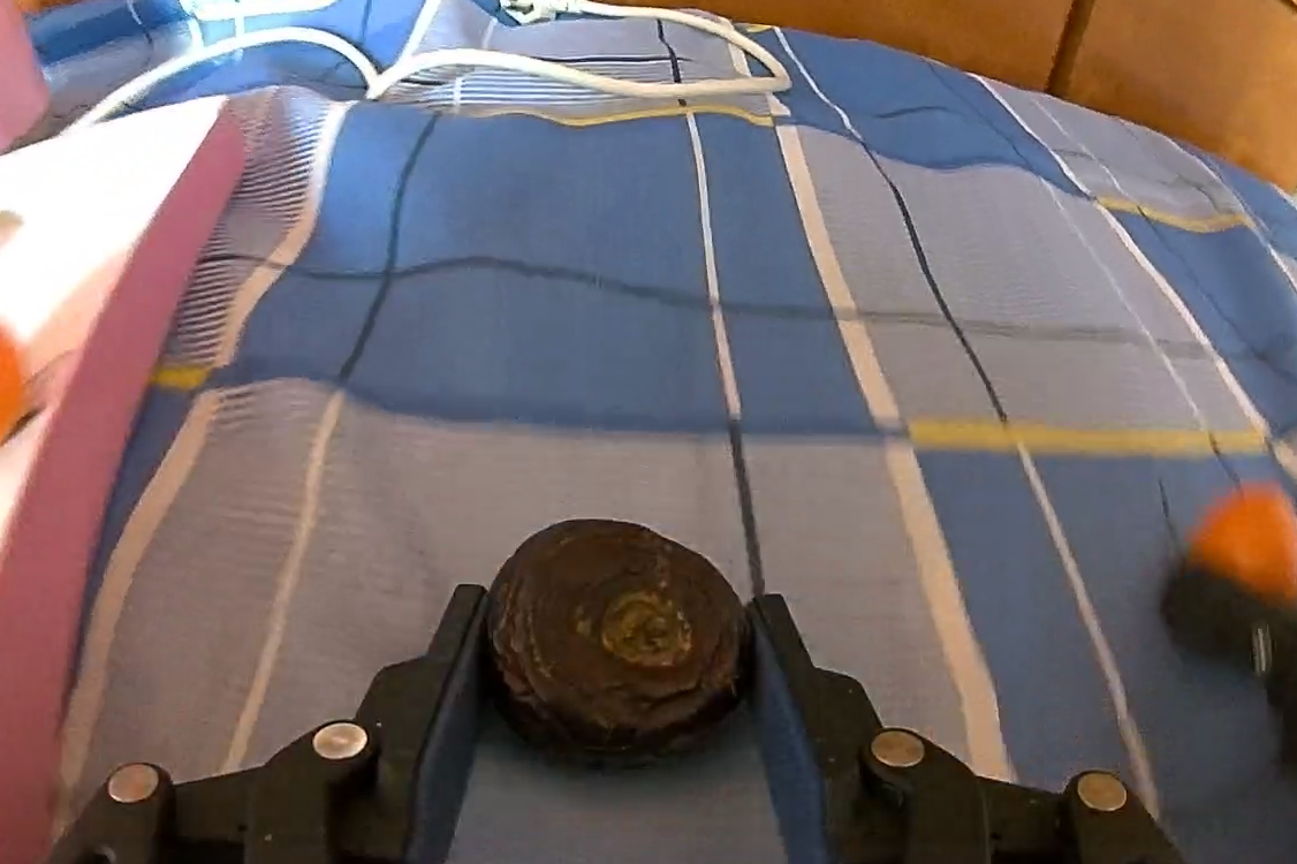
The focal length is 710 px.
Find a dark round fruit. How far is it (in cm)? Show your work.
Pixel: (612, 626)
Edge pixels: (489, 633), (743, 651)
Span in the image = √((743 − 489)² + (651 − 633)²) = 255 px
Real span ≈ 3.8 cm
Distance from the camera = focal length × real span / span in the image = 710 × 3.8 / 255 = 10.6 cm
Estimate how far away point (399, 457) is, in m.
0.14
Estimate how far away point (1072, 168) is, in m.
0.29
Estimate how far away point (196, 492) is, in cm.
13.3
